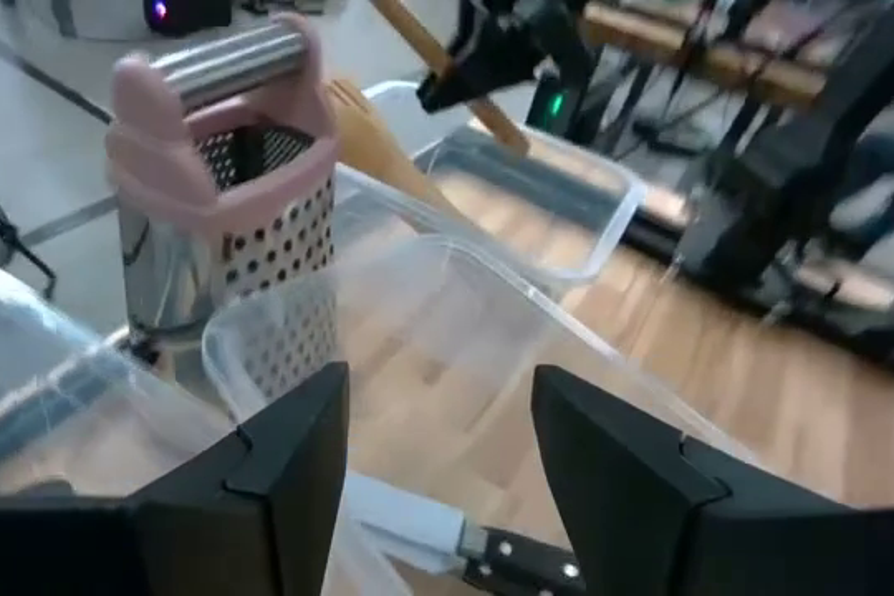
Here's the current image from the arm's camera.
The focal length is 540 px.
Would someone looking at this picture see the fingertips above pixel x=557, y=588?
yes
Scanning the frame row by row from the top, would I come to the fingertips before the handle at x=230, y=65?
no
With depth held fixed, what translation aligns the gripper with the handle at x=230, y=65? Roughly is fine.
left 3 in / up 3 in
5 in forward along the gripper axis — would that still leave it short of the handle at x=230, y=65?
yes
